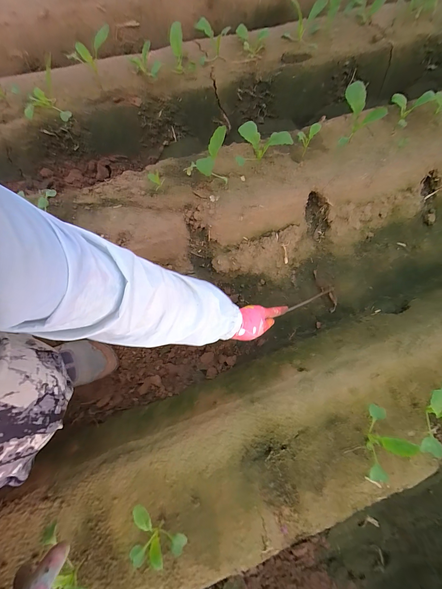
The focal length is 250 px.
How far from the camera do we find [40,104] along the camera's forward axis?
698mm

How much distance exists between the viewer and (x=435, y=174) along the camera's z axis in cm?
65.6

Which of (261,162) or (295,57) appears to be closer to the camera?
(261,162)

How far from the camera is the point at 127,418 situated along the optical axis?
51.3 cm

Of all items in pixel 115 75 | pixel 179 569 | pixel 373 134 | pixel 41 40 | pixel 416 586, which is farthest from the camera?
pixel 41 40

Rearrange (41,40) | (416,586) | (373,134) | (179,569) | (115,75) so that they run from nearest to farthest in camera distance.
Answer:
1. (179,569)
2. (416,586)
3. (373,134)
4. (115,75)
5. (41,40)

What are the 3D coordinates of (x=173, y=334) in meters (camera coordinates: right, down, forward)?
(-0.070, 0.059, 0.360)

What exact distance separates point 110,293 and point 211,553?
17.55 inches

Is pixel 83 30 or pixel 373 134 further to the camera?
pixel 83 30

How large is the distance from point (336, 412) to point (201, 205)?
20.16 inches

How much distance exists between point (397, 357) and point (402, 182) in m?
0.450

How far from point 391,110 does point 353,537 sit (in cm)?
104.0

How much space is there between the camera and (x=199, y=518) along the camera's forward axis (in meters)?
0.404

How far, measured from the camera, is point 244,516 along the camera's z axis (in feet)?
1.332

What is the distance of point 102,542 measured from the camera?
38.6 centimetres

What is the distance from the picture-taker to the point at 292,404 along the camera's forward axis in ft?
1.494

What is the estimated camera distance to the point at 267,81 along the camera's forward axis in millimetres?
745

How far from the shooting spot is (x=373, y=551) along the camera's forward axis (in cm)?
50.3

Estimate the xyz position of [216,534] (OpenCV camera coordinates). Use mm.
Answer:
(-7, 388, 398)

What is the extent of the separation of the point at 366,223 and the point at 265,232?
11.07 inches

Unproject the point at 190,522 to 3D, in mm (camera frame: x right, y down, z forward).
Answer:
(-50, 373, 402)

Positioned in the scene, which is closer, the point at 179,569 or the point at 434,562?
the point at 179,569

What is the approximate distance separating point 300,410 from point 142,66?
40.03 inches
